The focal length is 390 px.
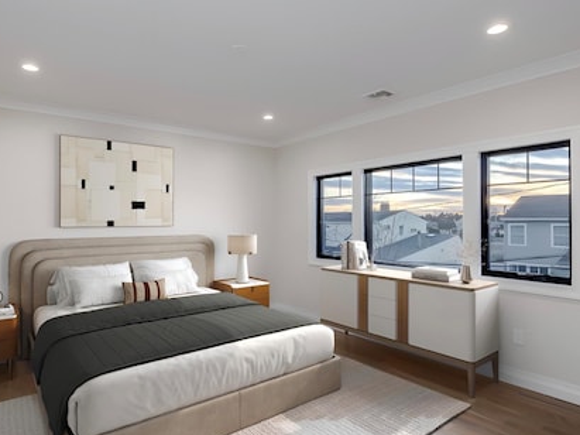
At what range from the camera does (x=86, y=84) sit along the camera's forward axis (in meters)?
3.22

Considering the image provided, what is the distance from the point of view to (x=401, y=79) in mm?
3438

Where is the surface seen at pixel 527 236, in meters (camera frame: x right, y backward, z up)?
(1.96, -3.48, -0.16)

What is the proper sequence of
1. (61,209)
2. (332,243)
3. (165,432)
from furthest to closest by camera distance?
1. (332,243)
2. (61,209)
3. (165,432)

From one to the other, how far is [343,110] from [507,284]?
2291mm

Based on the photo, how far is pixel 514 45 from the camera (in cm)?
287

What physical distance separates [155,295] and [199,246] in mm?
1249

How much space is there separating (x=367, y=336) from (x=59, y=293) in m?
3.04

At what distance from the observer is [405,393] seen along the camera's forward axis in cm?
317

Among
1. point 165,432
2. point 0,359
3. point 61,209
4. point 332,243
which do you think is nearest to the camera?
point 165,432

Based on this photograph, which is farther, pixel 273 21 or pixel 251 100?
pixel 251 100

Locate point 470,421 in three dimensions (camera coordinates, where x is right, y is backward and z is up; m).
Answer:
(1.21, -2.78, -1.39)

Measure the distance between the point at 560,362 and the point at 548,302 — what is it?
443 millimetres

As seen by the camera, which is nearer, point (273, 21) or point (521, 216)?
point (273, 21)

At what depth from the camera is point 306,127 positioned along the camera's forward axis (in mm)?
5033

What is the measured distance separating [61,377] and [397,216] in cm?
359

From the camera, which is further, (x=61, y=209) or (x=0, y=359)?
(x=61, y=209)

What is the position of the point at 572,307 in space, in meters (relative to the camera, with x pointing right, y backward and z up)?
(2.09, -3.15, -0.68)

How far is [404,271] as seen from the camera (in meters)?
4.22

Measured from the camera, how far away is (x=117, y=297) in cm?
352

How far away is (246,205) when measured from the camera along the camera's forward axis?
5429 mm

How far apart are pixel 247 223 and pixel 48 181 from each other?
8.43 ft

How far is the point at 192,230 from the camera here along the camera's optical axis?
191 inches
